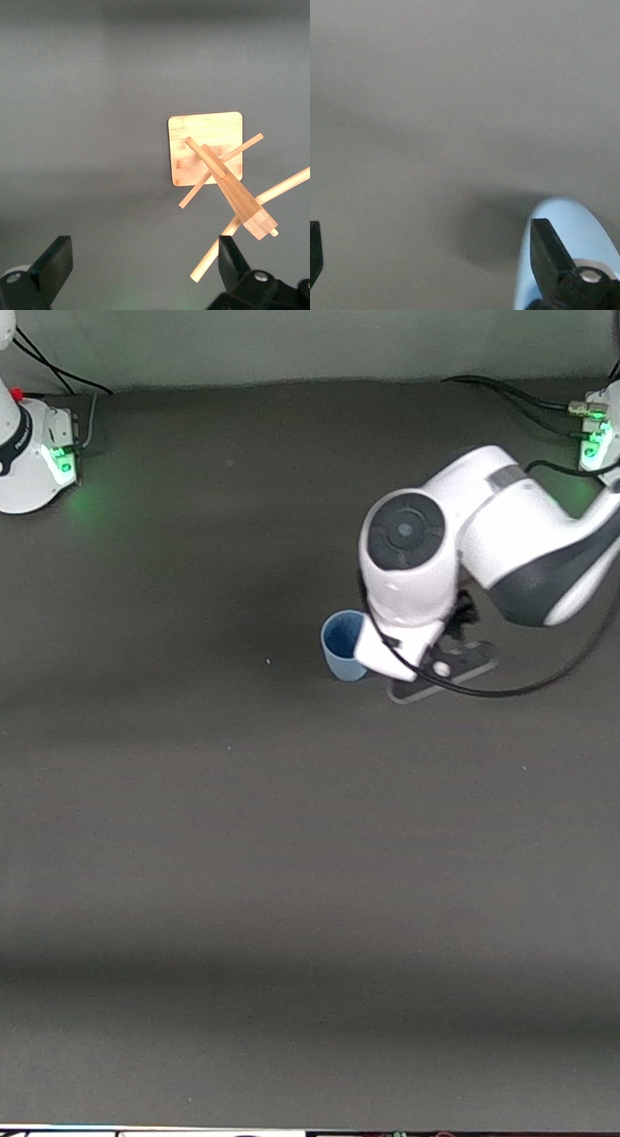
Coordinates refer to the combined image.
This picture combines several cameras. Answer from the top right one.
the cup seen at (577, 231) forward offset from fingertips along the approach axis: 102 millimetres
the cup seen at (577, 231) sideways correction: 107 millimetres right
